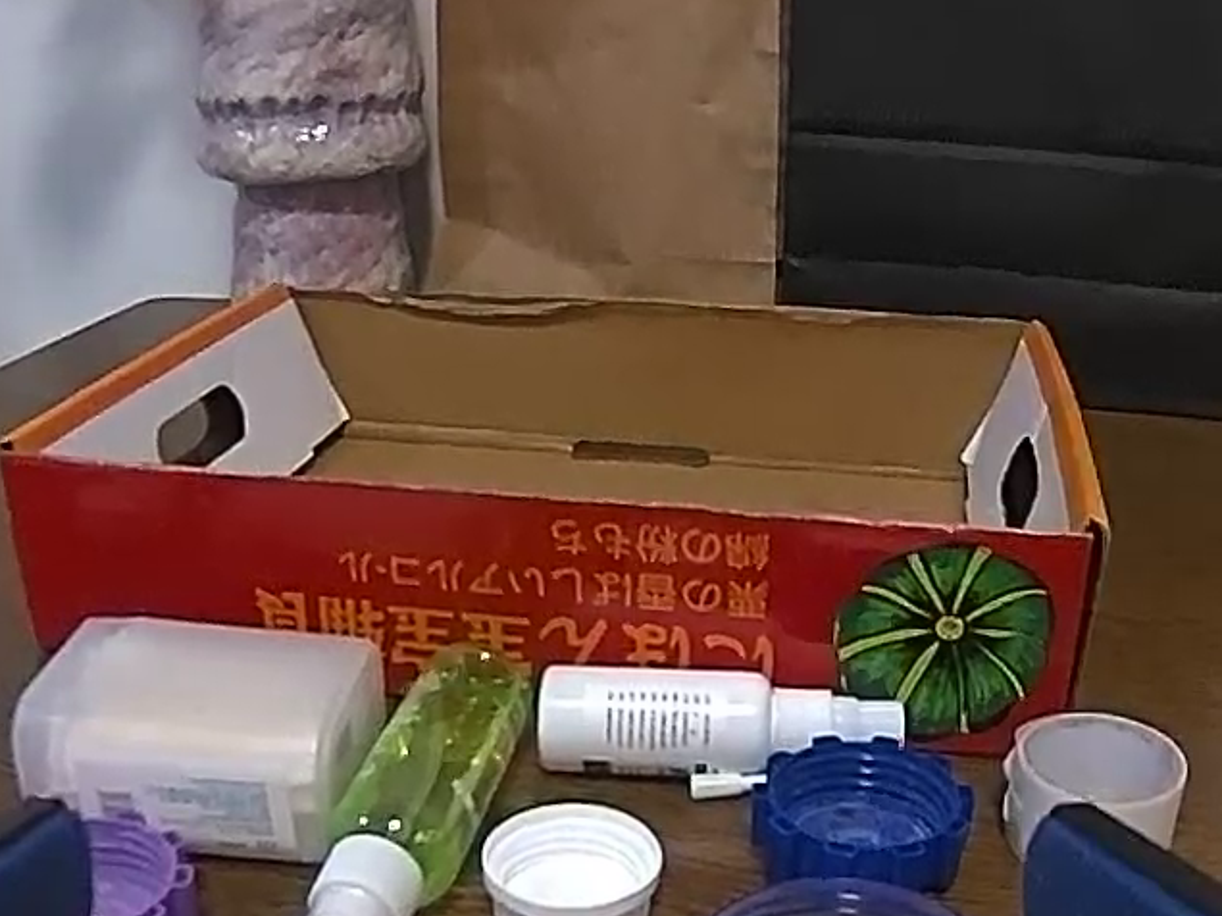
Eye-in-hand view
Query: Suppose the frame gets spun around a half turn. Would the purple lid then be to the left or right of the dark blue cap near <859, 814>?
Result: Right
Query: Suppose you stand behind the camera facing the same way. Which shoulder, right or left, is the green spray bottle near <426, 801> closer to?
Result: Left
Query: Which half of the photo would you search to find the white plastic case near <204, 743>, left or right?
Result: Left
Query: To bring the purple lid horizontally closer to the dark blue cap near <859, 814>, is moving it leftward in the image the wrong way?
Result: Yes
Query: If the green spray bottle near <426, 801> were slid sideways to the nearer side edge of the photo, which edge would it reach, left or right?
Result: Left
